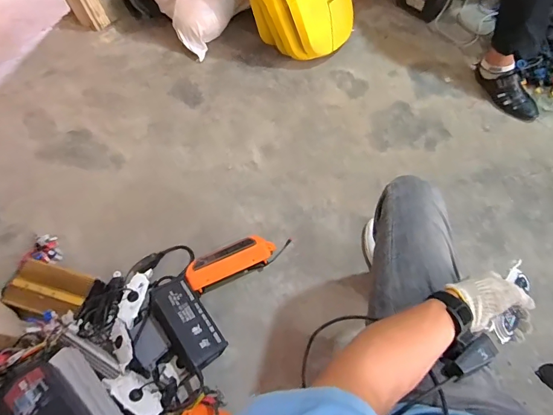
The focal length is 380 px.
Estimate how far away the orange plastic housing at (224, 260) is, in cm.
106.9
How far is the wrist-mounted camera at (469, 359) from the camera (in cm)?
48.9
